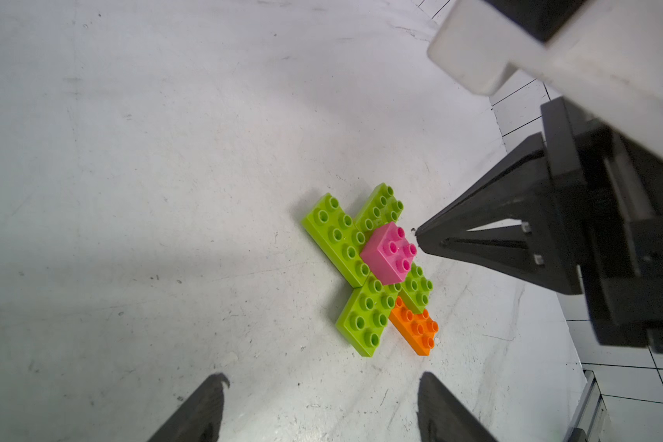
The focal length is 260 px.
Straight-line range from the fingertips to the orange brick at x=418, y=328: 16.2 cm.
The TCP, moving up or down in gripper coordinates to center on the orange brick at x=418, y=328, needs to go 8.1 cm down.
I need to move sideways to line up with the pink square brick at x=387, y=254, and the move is 5.8 cm right.
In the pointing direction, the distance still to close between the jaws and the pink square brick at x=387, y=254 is 10.0 cm.
